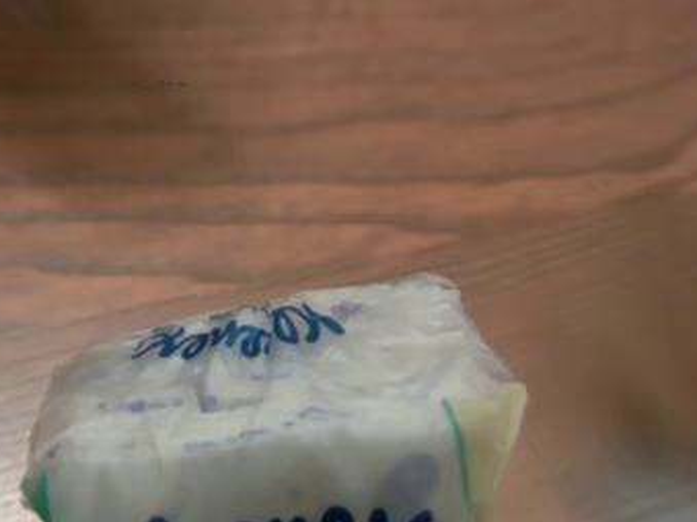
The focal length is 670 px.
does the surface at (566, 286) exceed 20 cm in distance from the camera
Yes.

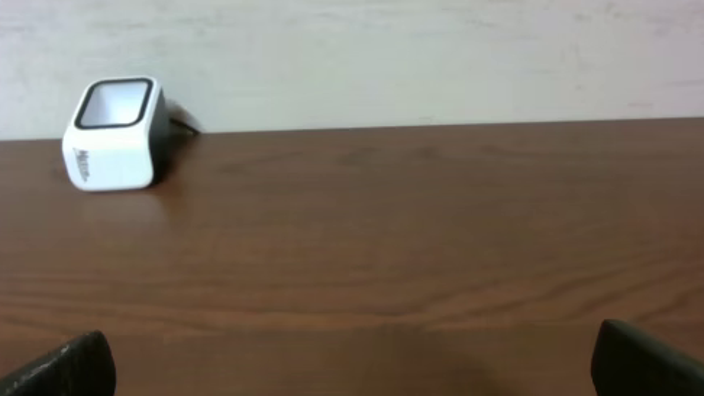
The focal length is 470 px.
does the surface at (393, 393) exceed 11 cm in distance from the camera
Yes.

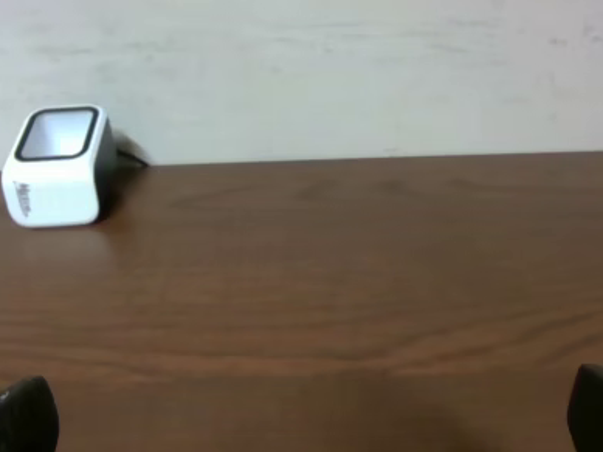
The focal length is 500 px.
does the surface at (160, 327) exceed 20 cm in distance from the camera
Yes.

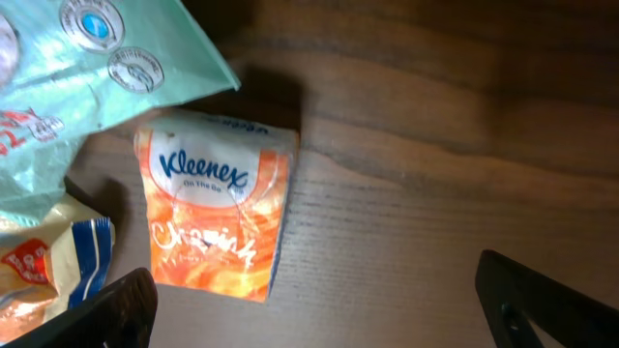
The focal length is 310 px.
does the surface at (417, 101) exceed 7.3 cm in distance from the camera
Yes.

